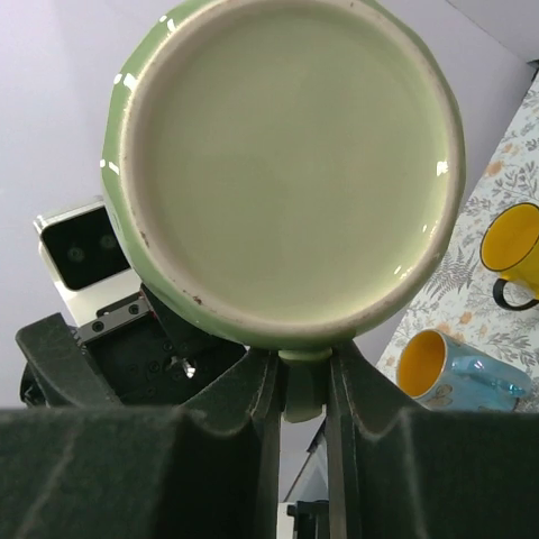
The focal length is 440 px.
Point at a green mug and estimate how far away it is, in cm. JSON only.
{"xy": [282, 157], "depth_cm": 9.2}
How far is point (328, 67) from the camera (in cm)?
9.0
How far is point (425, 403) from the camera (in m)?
0.468
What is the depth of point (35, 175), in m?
0.646
